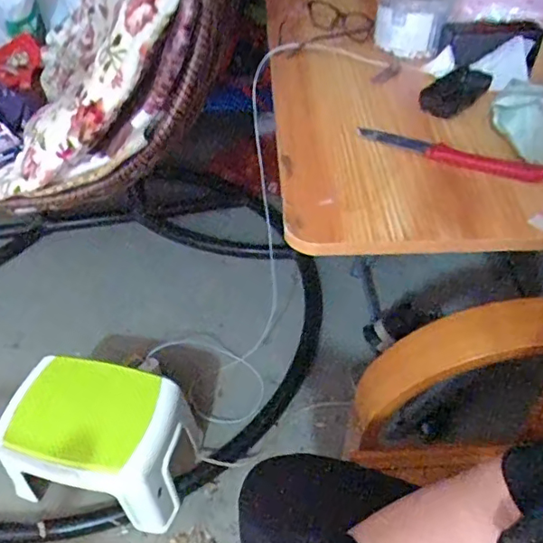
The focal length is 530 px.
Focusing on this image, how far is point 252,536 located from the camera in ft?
1.724

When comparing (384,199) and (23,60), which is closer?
(384,199)

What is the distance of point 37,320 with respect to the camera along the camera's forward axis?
1269 millimetres

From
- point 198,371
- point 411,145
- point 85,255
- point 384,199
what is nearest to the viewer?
point 384,199

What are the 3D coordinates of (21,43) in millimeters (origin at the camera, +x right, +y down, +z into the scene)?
(-569, -516, 1224)

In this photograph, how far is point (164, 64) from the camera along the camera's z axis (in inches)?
27.20

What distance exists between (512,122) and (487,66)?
0.542 feet

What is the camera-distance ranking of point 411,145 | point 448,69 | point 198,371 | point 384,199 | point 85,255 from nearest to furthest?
point 384,199, point 411,145, point 448,69, point 198,371, point 85,255

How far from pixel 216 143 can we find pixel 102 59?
2.675 ft

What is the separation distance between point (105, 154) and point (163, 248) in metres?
0.666

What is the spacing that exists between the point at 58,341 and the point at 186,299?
1.069 ft

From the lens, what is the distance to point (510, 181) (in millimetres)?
576

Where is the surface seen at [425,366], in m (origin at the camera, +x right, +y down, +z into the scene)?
(0.172, 0.106, 0.595)

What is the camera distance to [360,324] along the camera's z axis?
4.372ft

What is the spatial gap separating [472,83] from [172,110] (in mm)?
398

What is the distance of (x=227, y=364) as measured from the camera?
1.214 meters

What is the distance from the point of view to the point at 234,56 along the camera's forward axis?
120.6 centimetres

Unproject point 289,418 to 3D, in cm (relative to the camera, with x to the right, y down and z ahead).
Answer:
(3.7, 30.6, 109.4)

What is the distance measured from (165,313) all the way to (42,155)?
0.625 metres

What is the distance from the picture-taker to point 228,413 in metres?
1.222

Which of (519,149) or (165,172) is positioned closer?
(519,149)

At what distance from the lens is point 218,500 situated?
977 mm

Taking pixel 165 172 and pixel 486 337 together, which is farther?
pixel 165 172
